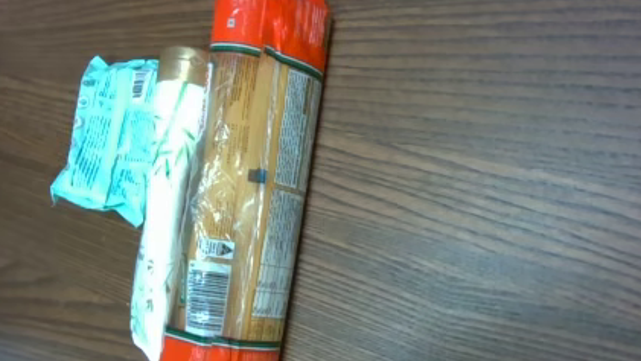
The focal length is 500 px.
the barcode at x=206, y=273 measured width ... 23 millimetres
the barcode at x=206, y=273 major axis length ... 43 millimetres
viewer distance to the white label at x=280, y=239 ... 319 millimetres
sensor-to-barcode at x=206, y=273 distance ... 301 millimetres
